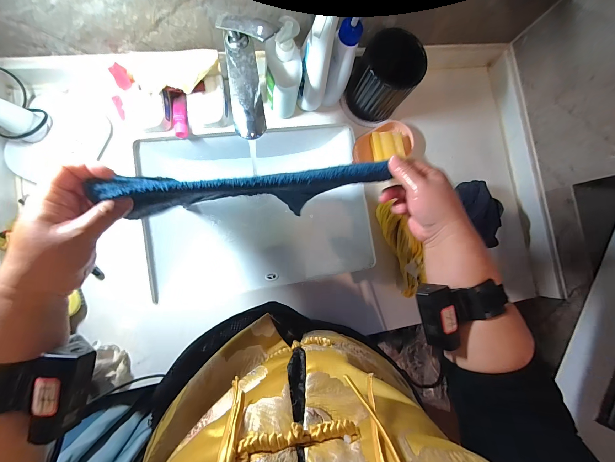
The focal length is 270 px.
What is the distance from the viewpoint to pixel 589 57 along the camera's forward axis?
491 millimetres

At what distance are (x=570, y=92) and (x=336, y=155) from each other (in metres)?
0.47

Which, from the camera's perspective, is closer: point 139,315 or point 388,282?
point 139,315

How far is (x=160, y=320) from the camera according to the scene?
52.5cm

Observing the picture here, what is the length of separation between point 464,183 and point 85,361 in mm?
680

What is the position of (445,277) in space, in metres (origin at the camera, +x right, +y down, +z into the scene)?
(0.161, 0.054, 0.316)

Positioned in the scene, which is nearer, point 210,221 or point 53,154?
point 53,154

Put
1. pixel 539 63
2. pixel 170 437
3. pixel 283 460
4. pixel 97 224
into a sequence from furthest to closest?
pixel 539 63
pixel 170 437
pixel 97 224
pixel 283 460

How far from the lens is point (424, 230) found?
1.085 ft

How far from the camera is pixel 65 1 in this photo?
38.3cm

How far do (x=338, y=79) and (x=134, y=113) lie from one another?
1.248 ft

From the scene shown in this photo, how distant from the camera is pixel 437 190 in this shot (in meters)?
0.31

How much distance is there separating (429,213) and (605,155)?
0.44 metres

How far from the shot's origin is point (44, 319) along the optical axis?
23.3 cm

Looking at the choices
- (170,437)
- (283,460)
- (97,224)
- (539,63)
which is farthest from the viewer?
(539,63)

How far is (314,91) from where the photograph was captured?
1.622 feet

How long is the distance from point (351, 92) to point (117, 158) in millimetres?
483

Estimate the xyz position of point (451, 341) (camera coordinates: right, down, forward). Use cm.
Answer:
(15.7, 12.1, 29.7)

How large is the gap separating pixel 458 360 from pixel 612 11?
24.89 inches

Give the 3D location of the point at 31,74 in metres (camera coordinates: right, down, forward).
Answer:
(-0.491, -0.278, 0.483)

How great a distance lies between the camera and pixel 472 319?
0.30 metres

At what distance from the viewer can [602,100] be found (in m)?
0.48

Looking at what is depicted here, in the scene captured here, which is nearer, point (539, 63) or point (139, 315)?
point (139, 315)
